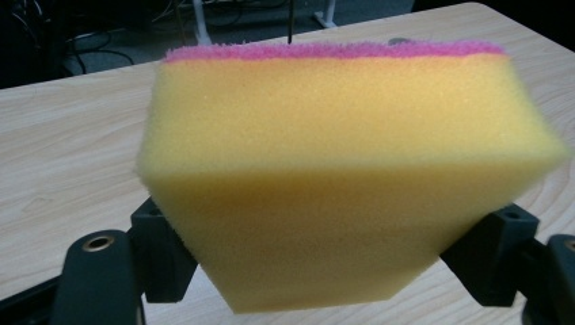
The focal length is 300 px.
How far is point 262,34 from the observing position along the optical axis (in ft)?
5.716

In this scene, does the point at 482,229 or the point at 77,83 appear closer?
the point at 482,229

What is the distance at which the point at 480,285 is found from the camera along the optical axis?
0.075m

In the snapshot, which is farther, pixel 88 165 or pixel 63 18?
pixel 63 18

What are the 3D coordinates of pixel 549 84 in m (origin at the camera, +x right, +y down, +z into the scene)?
(0.362, -0.108, 0.404)

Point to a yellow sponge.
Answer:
(346, 176)

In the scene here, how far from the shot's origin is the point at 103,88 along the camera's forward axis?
343mm

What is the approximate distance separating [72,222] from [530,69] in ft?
1.940

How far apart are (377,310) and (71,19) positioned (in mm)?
2087

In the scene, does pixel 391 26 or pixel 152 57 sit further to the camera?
pixel 152 57

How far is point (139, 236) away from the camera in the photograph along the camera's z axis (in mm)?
69

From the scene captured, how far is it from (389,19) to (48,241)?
541 mm

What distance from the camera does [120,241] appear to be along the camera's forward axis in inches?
2.49

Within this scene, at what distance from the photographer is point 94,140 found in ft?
0.962

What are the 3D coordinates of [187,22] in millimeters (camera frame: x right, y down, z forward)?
(-594, -836, 1739)

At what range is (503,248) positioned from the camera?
0.068m

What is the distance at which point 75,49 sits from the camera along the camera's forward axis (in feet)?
4.997

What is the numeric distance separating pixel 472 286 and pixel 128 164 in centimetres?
28.5
